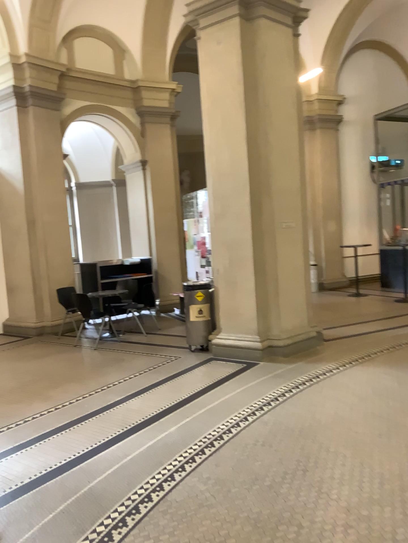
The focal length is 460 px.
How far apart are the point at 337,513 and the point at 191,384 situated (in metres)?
2.41

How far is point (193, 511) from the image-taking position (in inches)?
97.6

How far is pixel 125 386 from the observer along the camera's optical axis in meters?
4.70

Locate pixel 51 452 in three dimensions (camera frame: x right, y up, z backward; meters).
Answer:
(-1.12, -1.32, -3.31)

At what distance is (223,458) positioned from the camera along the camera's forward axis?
304cm

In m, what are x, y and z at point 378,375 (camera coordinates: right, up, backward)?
(1.70, -1.04, -4.47)

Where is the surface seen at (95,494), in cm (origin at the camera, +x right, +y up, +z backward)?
(-65, -134, -271)

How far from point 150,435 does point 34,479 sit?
0.89 metres

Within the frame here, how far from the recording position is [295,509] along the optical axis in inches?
96.3

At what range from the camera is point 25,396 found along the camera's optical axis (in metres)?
4.57

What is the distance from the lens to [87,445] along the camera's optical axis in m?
3.38

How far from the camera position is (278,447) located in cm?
314

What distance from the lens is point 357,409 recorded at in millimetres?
3705

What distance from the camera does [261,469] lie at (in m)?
2.88
